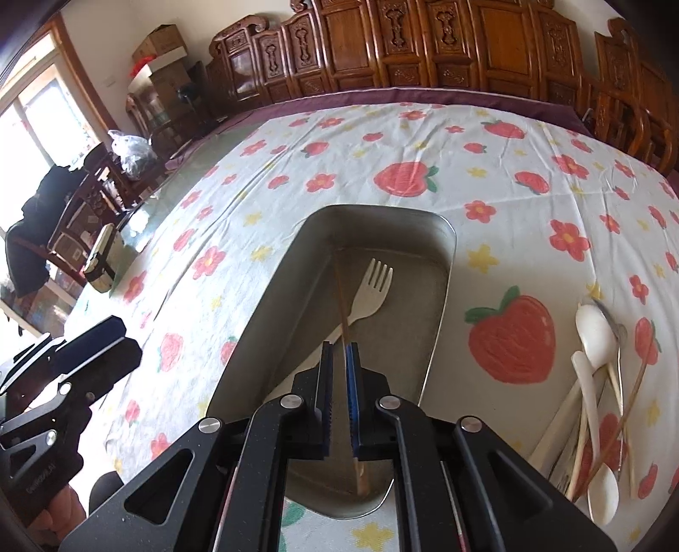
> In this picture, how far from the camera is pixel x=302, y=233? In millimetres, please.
Approximately 210 mm.
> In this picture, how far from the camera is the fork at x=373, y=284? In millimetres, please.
Approximately 212 mm.
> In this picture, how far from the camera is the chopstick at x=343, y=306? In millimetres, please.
Approximately 221 mm.
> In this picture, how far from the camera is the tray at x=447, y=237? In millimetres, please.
Approximately 180 mm.
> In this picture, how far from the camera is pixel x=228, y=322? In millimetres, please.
Approximately 248 mm.
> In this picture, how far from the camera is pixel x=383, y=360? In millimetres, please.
Approximately 187 mm.
